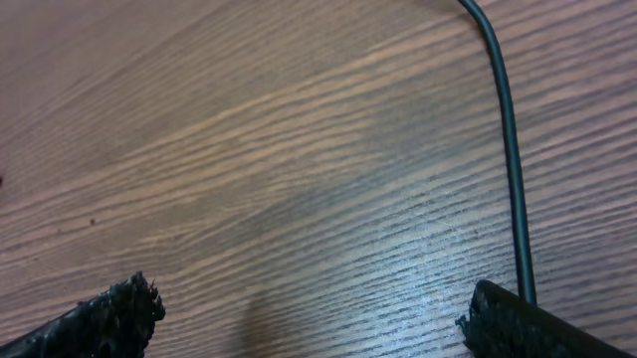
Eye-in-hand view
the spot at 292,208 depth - 15 cm
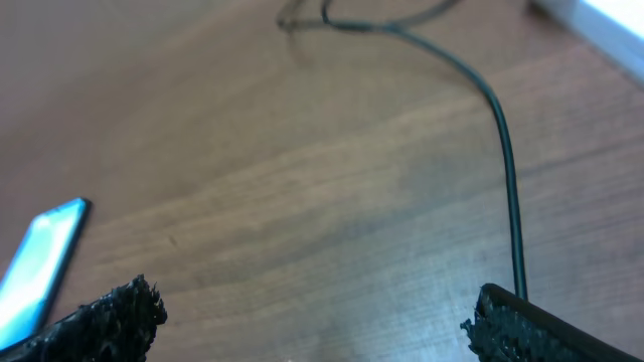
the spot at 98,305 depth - 7 cm
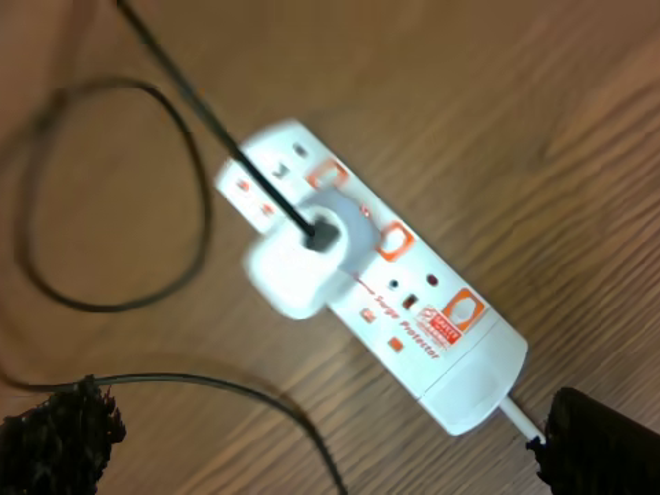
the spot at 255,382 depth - 29 cm
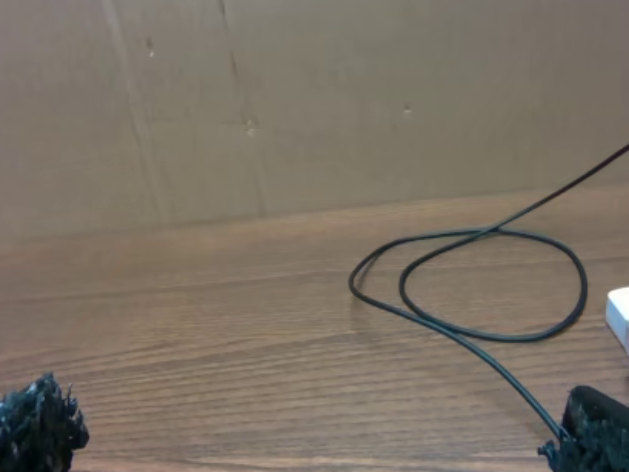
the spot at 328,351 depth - 40 cm
